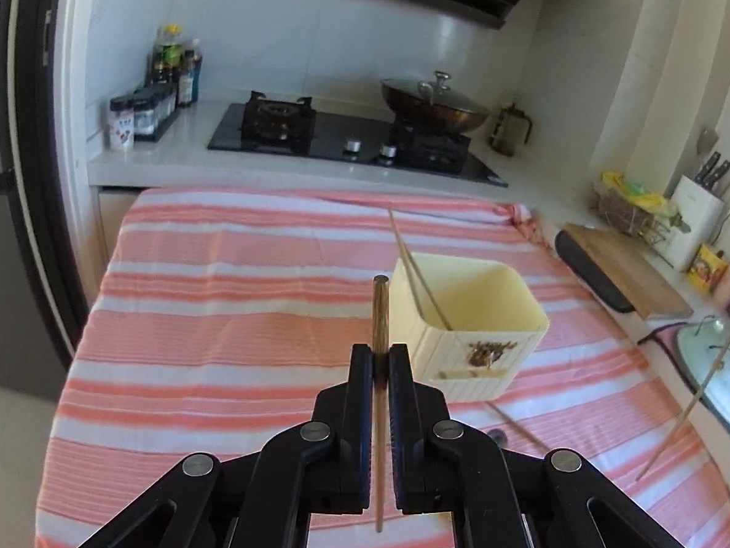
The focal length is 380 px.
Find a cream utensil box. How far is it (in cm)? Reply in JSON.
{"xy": [469, 294], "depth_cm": 48.4}
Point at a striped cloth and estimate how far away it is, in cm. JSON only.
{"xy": [230, 308], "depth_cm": 46.9}
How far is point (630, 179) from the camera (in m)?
1.009
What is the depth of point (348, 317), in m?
0.511
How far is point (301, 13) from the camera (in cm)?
101.3
